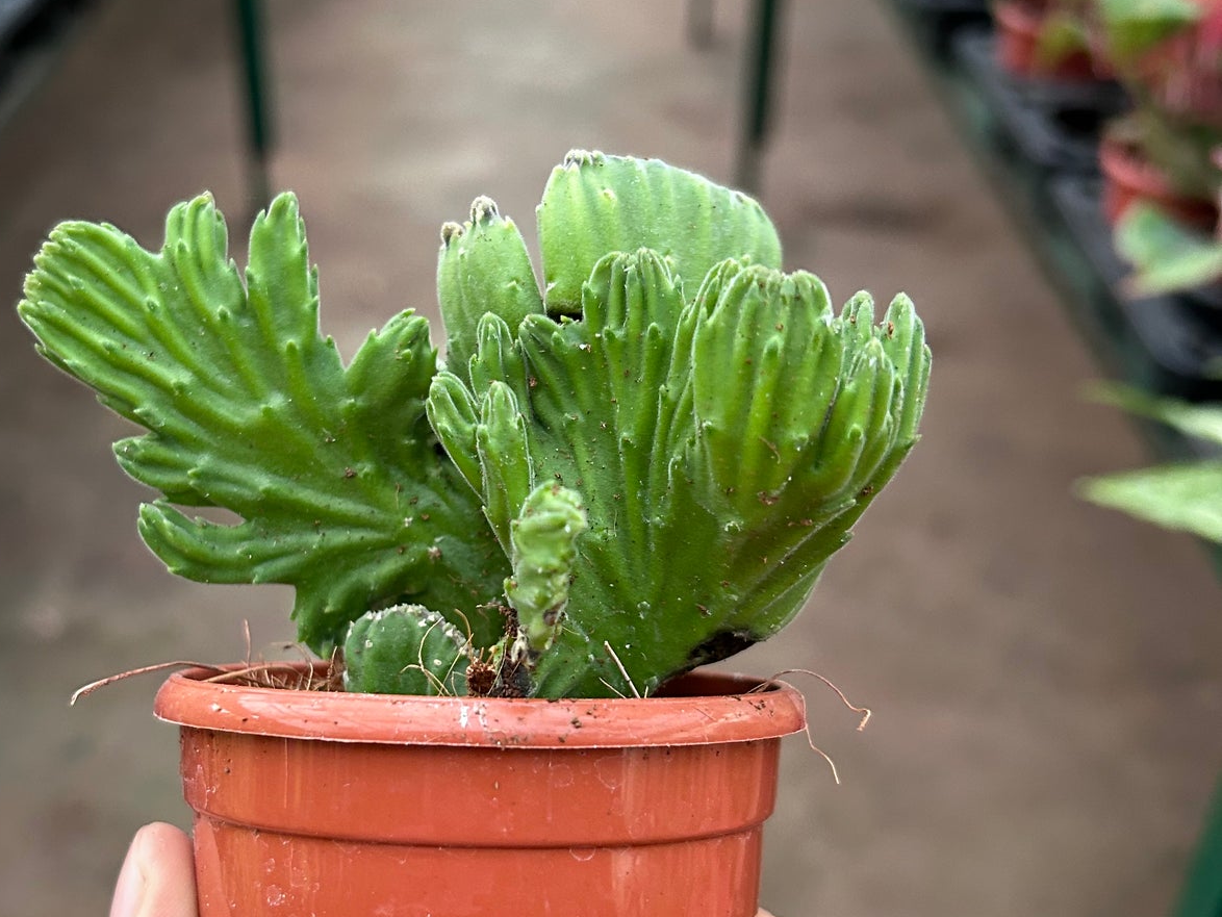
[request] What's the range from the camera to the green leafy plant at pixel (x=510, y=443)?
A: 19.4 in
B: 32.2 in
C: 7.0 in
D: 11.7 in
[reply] D
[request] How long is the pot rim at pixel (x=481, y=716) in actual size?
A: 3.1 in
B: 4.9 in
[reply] A
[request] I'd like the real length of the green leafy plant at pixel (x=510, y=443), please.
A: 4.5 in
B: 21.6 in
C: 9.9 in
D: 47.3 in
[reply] A
